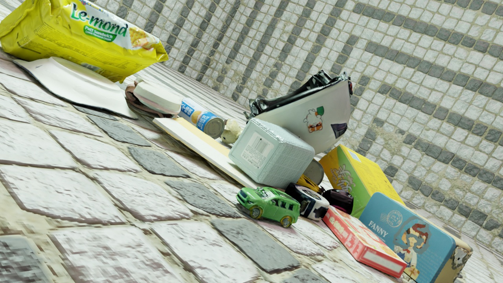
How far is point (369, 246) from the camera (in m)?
0.54
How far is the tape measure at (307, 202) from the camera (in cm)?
58.7
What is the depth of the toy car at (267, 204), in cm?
45.4
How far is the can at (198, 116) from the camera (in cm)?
80.6
